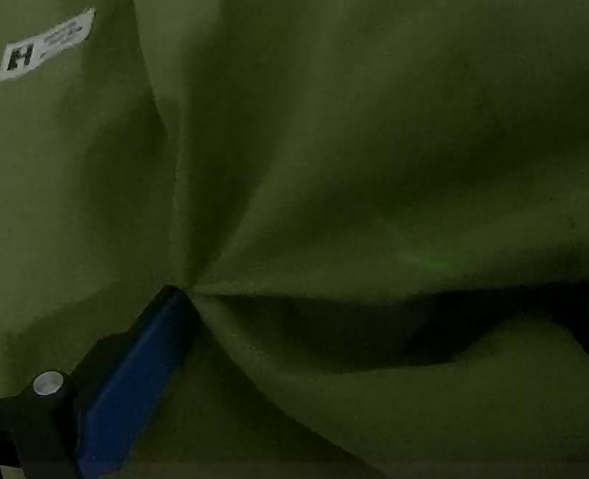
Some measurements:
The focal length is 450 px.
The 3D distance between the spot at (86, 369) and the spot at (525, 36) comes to 11 cm.
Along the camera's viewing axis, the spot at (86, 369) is 8 cm out.
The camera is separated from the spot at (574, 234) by 7 cm.
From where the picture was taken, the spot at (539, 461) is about 7 cm away.
